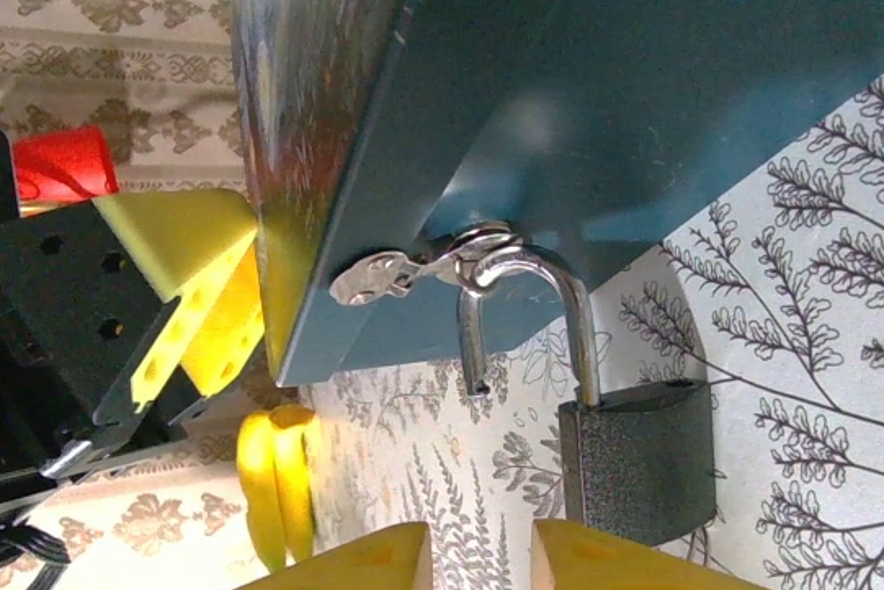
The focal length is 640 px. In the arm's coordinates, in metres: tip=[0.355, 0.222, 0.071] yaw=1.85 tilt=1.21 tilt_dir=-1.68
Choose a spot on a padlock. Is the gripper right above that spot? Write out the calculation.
Padlock: at (633, 464)
Going straight down, the gripper lands at: (775, 490)
Error right in the image ≈ -0.012 m
Error up in the image ≈ 0.005 m
Image right, in the arm's axes = (cos(yaw), sin(yaw)) = (cos(1.85), sin(1.85)) = (-0.276, 0.961)
Image up, in the arm's axes = (-sin(yaw), cos(yaw)) = (-0.961, -0.276)
Move = error right · image right + error up · image up = -0.012 · (-0.276, 0.961) + 0.005 · (-0.961, -0.276) = (-0.001, -0.013) m
Target = tip + move = (0.355, 0.222) + (-0.001, -0.013) = (0.354, 0.209) m
Length of the move = √((-0.001)² + (-0.013)²) = 0.013 m
Lined up (within 0.02 m)? 0.013 < 0.02, so yes
